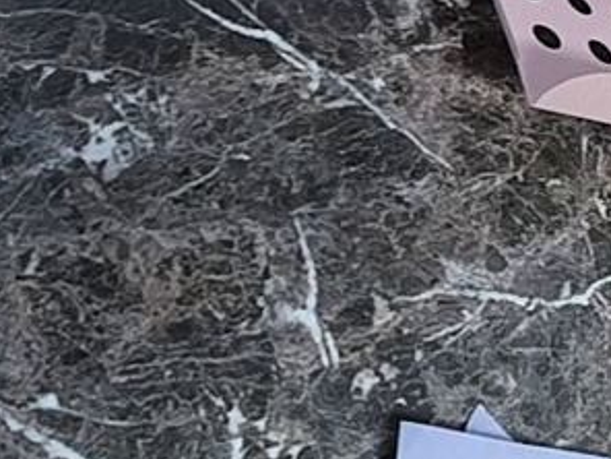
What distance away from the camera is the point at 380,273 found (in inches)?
13.72

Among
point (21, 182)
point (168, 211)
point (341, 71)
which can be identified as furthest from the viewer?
point (341, 71)

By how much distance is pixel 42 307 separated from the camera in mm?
267

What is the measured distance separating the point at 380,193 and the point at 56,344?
0.585ft

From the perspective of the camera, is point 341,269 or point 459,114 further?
point 459,114

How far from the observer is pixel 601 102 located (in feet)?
1.145

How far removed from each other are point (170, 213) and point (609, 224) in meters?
0.300

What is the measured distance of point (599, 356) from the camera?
1.341ft

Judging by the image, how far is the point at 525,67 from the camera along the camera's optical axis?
0.361m

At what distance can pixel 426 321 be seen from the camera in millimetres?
354

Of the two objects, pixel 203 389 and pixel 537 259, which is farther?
pixel 537 259

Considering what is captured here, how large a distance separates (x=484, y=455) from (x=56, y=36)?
290 mm

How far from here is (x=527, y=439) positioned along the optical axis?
36.5 centimetres

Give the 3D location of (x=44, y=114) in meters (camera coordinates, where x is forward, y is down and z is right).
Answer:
(0.288, -0.049, -0.112)

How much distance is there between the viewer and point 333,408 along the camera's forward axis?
316 mm

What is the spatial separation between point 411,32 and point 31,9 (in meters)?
0.221

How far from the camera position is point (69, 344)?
26.9 cm

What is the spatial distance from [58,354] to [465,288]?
0.691 ft

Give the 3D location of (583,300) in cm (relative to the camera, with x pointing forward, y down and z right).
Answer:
(41.4, 4.6, 17.1)

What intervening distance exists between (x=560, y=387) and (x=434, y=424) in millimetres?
94

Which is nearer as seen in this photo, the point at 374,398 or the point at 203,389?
the point at 203,389

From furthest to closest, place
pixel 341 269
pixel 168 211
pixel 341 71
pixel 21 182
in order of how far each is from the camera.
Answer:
pixel 341 71, pixel 341 269, pixel 168 211, pixel 21 182

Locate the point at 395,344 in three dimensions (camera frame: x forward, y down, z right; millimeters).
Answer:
(341, 56, 44)
